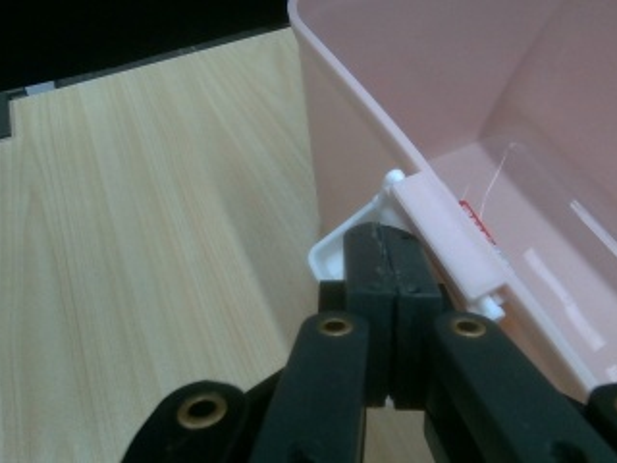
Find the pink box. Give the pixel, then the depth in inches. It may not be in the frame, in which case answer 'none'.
column 550, row 116, 9.3 inches
